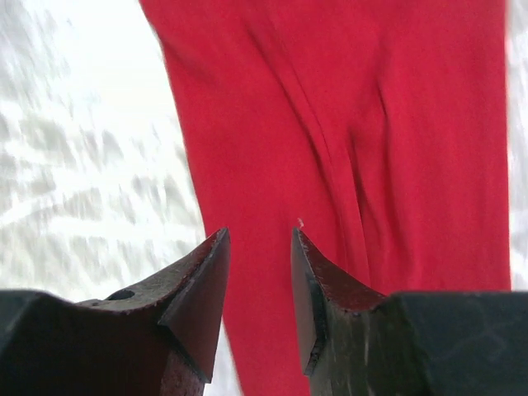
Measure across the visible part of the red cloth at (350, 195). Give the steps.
True size ≈ 23.3 cm
Edges: (198, 198), (507, 192)
Size in pixels = √((507 - 198)² + (198 - 192)²) = 309 px
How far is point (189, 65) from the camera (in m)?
0.202
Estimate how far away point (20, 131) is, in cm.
22.3
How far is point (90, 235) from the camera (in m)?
0.244
